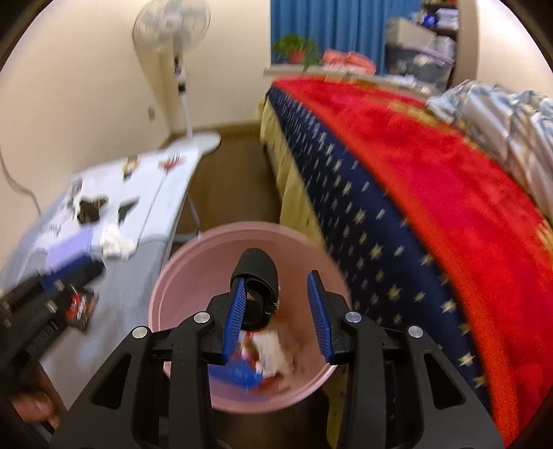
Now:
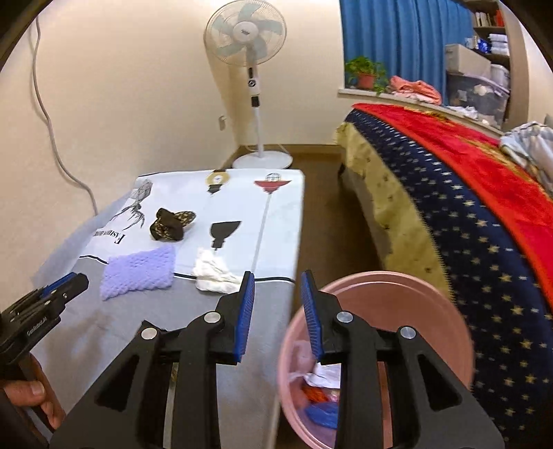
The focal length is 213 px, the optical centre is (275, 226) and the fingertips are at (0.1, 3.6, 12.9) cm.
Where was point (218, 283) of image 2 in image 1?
[114, 250]
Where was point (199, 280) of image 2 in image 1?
[104, 250]
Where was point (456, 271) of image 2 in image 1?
[323, 217]
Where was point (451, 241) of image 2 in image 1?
[316, 189]
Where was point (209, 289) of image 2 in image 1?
[108, 256]
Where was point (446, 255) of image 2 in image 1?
[315, 203]
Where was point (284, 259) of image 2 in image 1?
[162, 225]
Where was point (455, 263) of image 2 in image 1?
[322, 209]
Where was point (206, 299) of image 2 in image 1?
[108, 264]
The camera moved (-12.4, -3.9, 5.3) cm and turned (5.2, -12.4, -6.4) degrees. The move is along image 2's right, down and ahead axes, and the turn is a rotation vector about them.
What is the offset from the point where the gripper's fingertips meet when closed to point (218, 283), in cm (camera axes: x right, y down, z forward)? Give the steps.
Match in image 1: (114, 250)
Lens distortion: too large to triangulate
Depth ≈ 25.6 cm
Right of the camera ≈ -7.3 cm
Down from the camera ≈ 7.2 cm
Offset = (right, down, depth) − fingertips = (-7.3, 7.2, 25.6) − (0.1, 3.6, 12.9) = (-7.4, 3.6, 12.7) cm
Between the fingers? no
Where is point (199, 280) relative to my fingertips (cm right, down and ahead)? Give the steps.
Match in image 1: (104, 250)
Lens distortion: too large to triangulate
Depth ≈ 26.5 cm
Right of the camera ≈ -10.2 cm
Down from the camera ≈ 7.1 cm
Offset = (right, down, depth) − fingertips = (-10.2, 7.1, 26.5) − (0.1, 3.6, 12.9) = (-10.3, 3.5, 13.6) cm
Between the fingers? no
